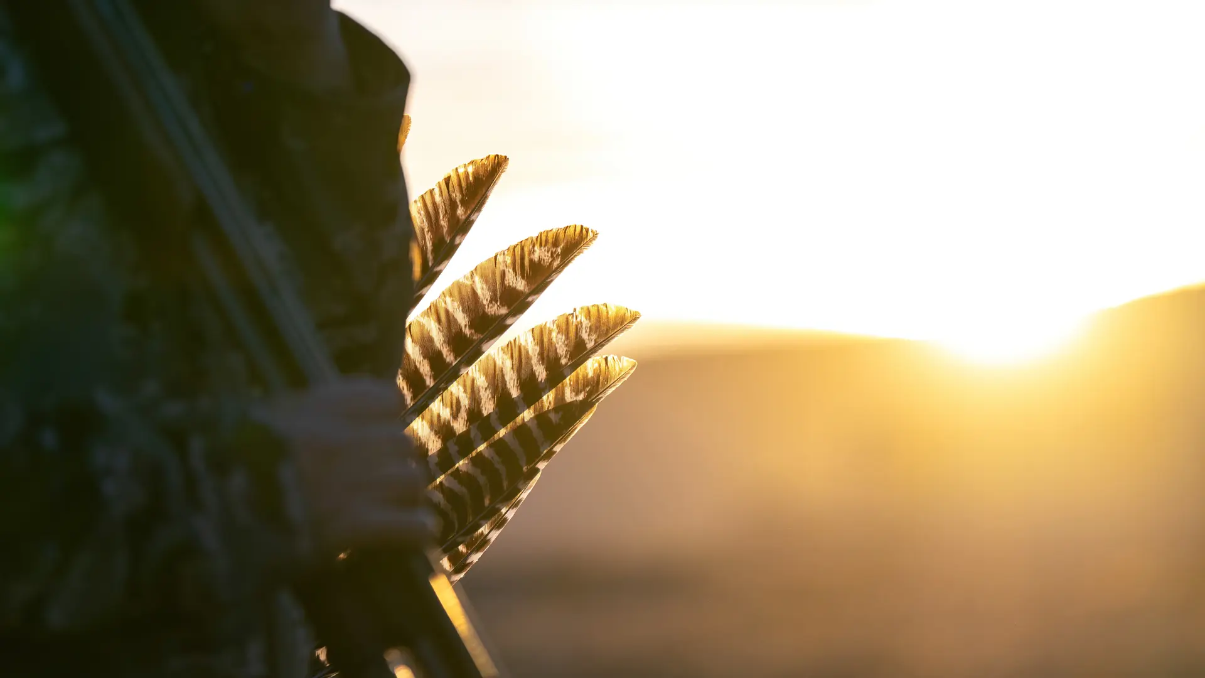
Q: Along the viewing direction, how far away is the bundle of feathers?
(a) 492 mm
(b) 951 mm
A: b
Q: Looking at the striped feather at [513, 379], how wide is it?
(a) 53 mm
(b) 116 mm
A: a
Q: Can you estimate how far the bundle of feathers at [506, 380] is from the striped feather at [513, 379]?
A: 6 mm
